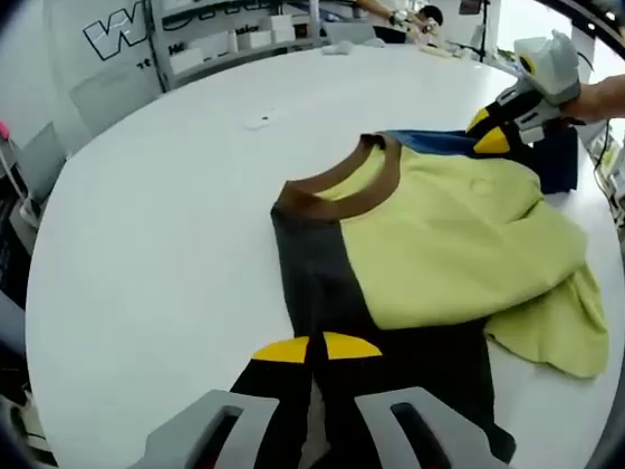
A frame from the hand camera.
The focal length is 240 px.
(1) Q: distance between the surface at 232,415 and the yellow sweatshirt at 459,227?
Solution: 163 mm
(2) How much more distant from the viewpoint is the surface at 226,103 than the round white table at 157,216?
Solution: 192 mm
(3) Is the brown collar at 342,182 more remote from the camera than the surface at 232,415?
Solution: Yes
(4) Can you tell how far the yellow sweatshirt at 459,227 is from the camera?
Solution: 140 mm
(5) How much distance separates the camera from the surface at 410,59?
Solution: 685 mm
